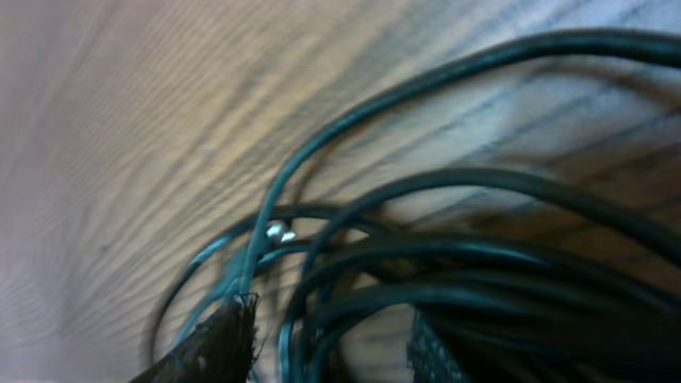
[request] Which of the surface at (312,155) and the surface at (208,252) is at the greater distance from the camera? Reply in plain English.
[reply] Farther: the surface at (208,252)
[request] Tell me if the surface at (212,101) is farther away than the surface at (426,78). (Y/N)
[reply] Y
[request] The surface at (226,85) and the surface at (212,101): distance? (in cm) Reply in plain English.
[reply] roughly 1.1 cm
[request] What is the depth value of the surface at (226,85)? (in cm) Reply in plain English.
[reply] About 14.2 cm.
[request] Say which is more distant from the camera: the surface at (20,243) or the surface at (110,284). Reply in plain English.
[reply] Looks like the surface at (20,243).
[request] What is the direct line distance between the surface at (208,252) and the surface at (110,284)? (in cm) Reply in plain English.
[reply] Straight line: 11.6 cm.
